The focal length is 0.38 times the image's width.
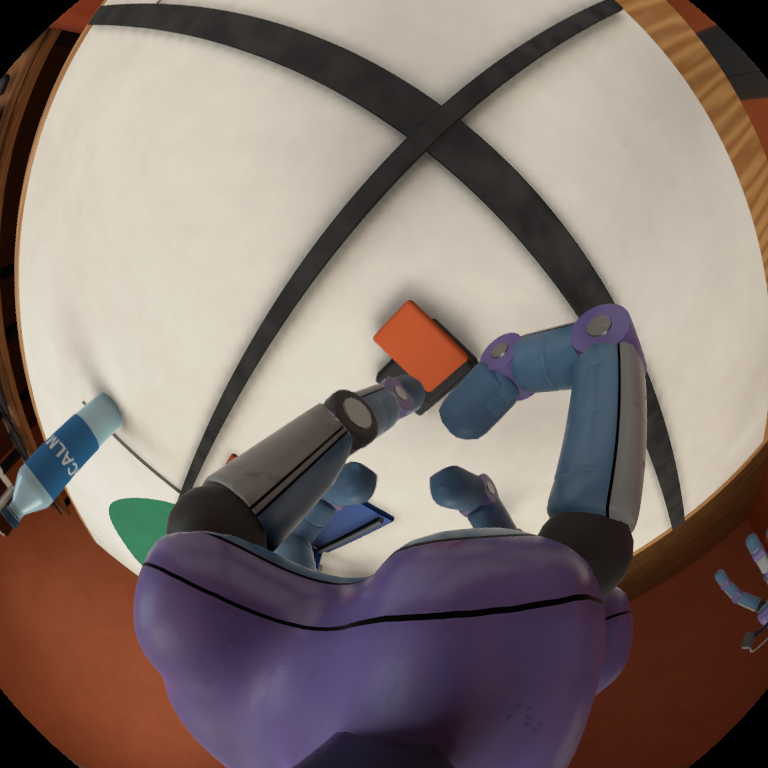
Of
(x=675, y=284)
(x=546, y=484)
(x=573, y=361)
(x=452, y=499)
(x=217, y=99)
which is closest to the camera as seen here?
(x=573, y=361)

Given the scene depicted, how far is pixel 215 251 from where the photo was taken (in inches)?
9.33

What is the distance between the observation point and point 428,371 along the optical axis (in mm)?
250

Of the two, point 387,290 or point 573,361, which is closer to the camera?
point 573,361

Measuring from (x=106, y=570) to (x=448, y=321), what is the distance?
15.474 ft

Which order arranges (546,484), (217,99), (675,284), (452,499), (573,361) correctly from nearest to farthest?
1. (573,361)
2. (452,499)
3. (217,99)
4. (675,284)
5. (546,484)

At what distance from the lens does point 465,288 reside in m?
0.236

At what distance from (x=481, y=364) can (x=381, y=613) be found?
0.319 ft

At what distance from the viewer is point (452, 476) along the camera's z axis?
0.135 meters

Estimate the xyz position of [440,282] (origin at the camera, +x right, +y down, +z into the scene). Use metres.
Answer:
(0.048, -0.086, 0.236)

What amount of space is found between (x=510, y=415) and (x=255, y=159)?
0.356m

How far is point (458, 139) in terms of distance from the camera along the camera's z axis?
16.3 centimetres

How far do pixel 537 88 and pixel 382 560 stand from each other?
0.693m

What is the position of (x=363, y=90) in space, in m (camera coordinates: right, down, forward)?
(-0.016, -0.226, 0.147)

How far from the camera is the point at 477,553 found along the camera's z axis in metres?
0.028

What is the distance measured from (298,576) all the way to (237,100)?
33.7cm

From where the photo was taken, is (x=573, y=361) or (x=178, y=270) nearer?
(x=573, y=361)

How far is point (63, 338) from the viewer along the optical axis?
319mm

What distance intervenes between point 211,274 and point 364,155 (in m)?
0.185

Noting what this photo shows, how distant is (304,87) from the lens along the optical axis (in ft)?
0.502

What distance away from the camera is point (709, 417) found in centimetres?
25.9

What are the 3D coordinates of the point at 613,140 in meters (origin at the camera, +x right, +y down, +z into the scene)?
(0.204, -0.216, 0.139)

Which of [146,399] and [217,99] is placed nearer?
[217,99]
